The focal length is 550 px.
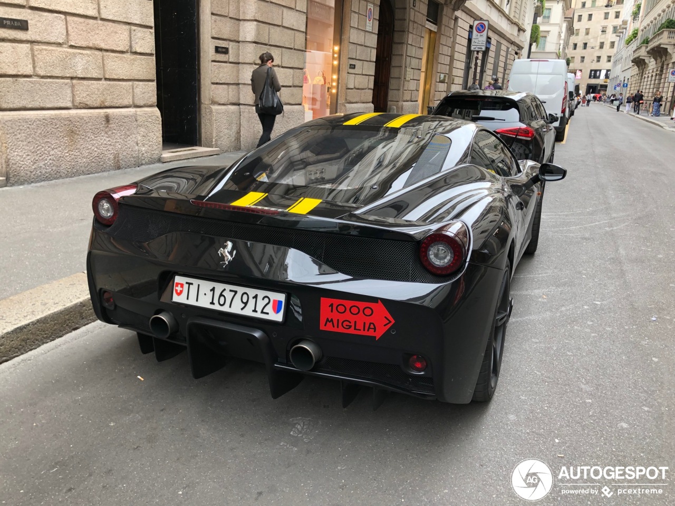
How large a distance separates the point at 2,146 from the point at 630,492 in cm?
703

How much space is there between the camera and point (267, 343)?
2.29 meters

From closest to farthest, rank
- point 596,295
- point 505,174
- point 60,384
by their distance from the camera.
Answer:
point 60,384 < point 505,174 < point 596,295

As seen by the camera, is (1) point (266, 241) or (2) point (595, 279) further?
(2) point (595, 279)

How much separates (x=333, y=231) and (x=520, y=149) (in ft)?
21.1

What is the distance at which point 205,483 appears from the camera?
2160mm

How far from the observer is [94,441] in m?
2.40

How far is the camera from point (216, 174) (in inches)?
121

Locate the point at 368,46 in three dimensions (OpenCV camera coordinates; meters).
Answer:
(0.91, -5.96, 15.99)

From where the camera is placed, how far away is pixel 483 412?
2.73 metres

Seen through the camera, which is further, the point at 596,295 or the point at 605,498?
the point at 596,295

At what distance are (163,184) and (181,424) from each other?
1.19 metres

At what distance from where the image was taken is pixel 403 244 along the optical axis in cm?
216

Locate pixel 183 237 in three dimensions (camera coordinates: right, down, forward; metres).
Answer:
(-0.68, -0.07, 2.43)

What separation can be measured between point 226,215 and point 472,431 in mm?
1495

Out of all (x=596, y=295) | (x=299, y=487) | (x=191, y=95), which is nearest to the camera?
(x=299, y=487)

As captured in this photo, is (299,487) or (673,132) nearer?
(299,487)

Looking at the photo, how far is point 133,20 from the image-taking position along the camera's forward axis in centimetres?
811

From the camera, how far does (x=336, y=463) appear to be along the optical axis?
2.31 meters

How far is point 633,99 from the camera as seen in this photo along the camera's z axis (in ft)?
186

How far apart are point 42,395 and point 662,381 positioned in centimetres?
331

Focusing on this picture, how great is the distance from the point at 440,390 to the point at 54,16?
23.2 ft

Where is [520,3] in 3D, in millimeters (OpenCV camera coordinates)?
(14204, -19313, 42969)
